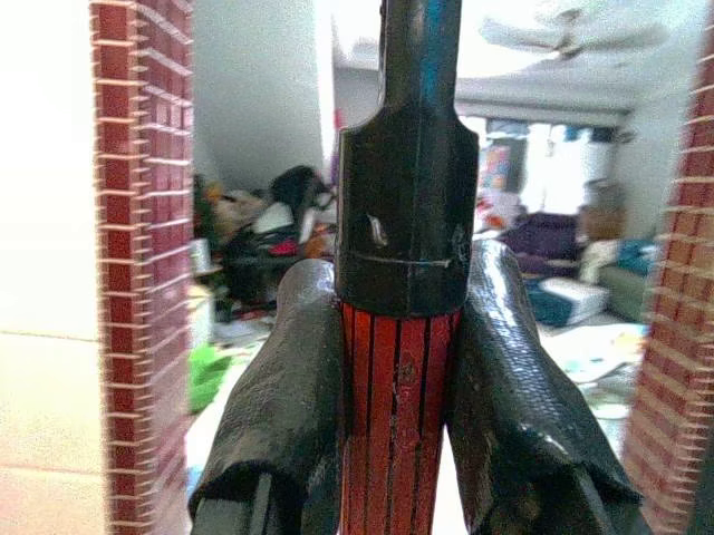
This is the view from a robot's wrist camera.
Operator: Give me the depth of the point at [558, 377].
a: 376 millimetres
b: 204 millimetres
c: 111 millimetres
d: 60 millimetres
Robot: d
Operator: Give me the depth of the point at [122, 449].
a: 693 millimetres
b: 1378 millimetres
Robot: a
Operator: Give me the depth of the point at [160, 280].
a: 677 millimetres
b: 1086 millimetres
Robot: a
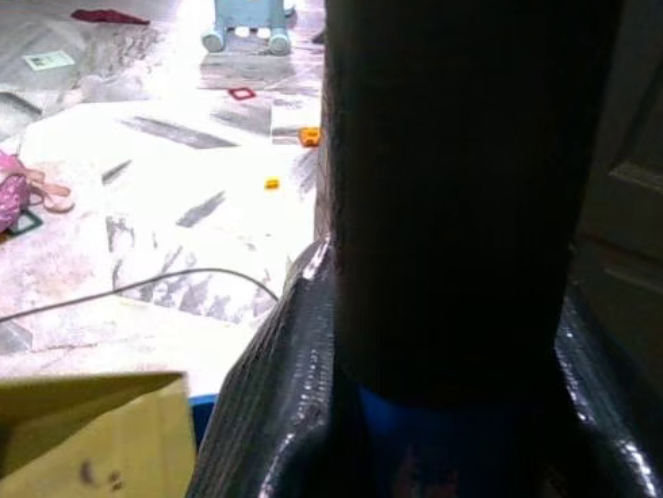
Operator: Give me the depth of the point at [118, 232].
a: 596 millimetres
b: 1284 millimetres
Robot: b
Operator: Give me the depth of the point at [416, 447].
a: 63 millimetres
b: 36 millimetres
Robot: a
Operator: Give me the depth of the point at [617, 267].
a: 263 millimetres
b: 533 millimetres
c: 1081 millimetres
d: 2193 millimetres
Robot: b
